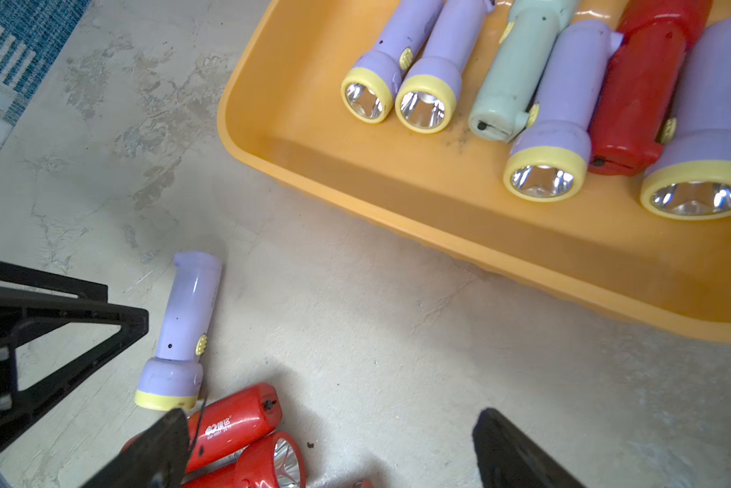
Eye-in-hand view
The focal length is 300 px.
Move the jaws to point at the red flashlight @ (661,26): how far each way?

Centering the claw on the red flashlight @ (661,26) means moving it 0.217 m to the right and 0.130 m up.

Test item: indicate whether the lilac flashlight @ (172,375) is located left or right of the gripper.

The lateral correction needed for the lilac flashlight @ (172,375) is to the left.

Robot, is the yellow tray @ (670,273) under 0.15 m from your finger tips?

Nope.

From the camera, how far is the red flashlight @ (661,26)?

The depth of the red flashlight @ (661,26) is 0.196 m.

